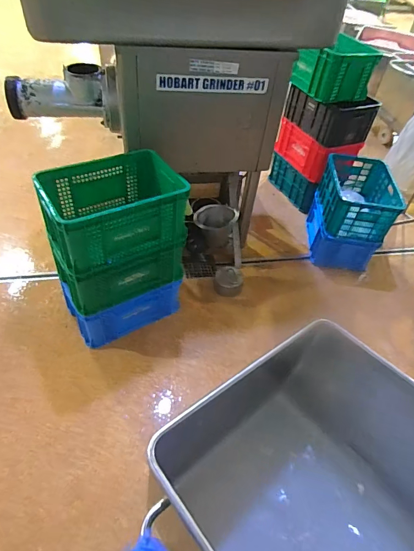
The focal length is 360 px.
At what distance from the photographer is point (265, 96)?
5.124ft

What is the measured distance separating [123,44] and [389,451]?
5.367ft

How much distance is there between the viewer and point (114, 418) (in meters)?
1.503

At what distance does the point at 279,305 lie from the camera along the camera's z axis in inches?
83.07

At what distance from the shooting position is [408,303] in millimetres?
1953

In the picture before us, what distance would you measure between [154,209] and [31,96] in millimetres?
826

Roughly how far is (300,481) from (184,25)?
162.1cm

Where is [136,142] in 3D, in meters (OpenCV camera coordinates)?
(-0.322, -0.604, 1.639)

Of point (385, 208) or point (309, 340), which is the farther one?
point (385, 208)

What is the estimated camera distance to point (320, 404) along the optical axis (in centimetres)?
123.0

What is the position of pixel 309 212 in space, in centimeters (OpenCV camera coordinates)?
(67.1, -41.0, 235.3)

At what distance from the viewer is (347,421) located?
118.5cm

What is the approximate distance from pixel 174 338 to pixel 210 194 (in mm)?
954

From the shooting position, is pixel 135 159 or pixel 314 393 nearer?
pixel 314 393

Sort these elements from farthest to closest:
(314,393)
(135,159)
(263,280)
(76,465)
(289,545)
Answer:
(263,280)
(135,159)
(76,465)
(314,393)
(289,545)

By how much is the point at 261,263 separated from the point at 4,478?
1612 millimetres

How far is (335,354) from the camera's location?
1165mm

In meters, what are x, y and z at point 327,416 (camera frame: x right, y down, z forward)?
(0.410, 0.478, 1.222)

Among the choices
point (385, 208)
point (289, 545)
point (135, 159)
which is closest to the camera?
point (289, 545)

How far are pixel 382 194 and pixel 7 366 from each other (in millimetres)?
2181

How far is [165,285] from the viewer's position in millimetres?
1606

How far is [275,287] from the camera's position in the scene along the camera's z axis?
2.177 m
